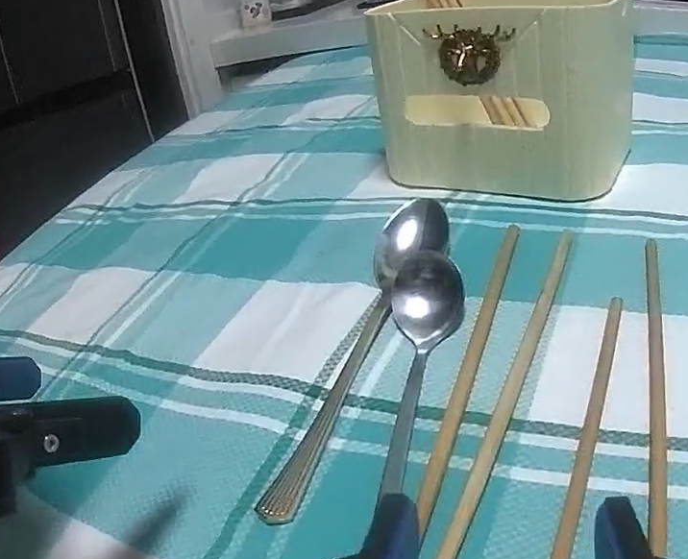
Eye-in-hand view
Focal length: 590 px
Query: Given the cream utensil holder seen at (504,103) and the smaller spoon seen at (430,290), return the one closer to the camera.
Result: The smaller spoon.
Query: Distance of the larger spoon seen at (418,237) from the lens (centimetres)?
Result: 31 centimetres.
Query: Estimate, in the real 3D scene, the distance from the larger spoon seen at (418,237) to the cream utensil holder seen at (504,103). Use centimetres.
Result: 10 centimetres.
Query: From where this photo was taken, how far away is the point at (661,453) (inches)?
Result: 7 inches.
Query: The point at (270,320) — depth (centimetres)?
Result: 31 centimetres.
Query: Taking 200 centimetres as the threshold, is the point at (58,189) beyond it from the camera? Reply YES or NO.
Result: NO.
